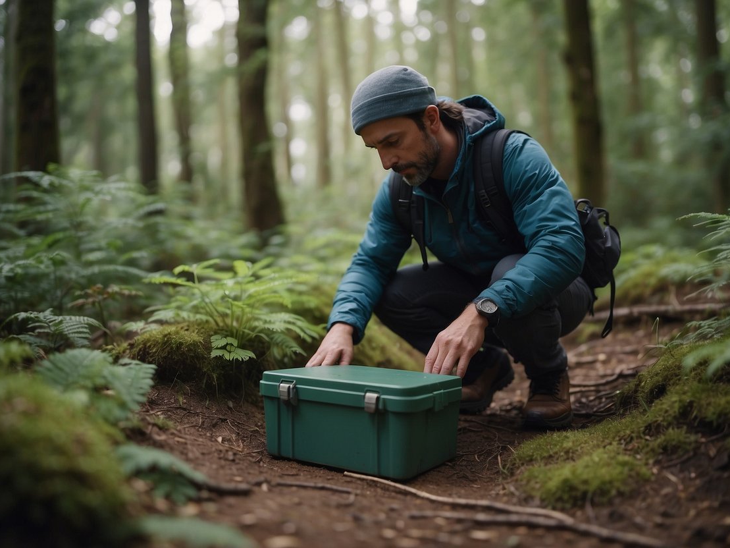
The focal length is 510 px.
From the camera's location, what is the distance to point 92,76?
667 inches

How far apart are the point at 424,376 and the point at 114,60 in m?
18.0

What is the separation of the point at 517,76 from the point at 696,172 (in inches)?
377

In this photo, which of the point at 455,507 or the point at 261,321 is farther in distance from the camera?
the point at 261,321

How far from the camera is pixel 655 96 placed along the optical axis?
22488 millimetres

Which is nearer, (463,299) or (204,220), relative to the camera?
(463,299)

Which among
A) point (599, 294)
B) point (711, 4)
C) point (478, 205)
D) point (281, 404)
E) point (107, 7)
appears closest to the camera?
point (281, 404)

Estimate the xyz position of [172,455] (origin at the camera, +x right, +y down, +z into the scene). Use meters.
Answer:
(-0.77, 0.73, 2.08)

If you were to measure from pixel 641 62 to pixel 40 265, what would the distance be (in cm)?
2073

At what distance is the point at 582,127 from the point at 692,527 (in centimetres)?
710

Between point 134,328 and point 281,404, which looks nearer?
point 281,404

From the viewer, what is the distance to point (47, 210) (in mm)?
4713

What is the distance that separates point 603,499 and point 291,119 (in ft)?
81.7

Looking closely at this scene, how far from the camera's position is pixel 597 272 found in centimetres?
327

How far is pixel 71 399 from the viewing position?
178cm

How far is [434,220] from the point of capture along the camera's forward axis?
334 cm

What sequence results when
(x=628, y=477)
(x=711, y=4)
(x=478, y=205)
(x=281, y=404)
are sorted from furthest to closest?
(x=711, y=4), (x=478, y=205), (x=281, y=404), (x=628, y=477)

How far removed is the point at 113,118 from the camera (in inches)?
912

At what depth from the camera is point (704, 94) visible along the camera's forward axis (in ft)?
32.5

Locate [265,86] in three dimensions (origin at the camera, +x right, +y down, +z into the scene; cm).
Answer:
(-155, -292, 805)

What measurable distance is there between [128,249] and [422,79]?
190 inches

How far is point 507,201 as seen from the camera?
310 cm

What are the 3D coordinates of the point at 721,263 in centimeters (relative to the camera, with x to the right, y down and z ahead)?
(197, -6, 280)
